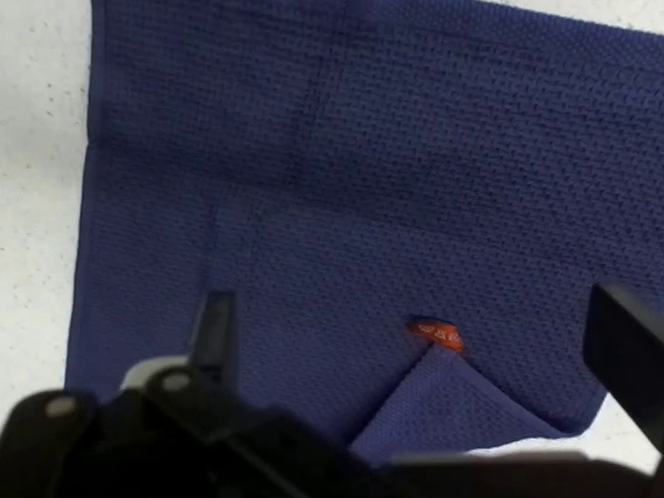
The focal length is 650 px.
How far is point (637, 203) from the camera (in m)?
0.329
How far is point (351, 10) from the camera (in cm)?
29.9
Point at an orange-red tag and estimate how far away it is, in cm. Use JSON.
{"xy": [432, 328], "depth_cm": 38.8}
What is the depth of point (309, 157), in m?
0.341
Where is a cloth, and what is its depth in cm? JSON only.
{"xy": [388, 154], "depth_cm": 33.4}
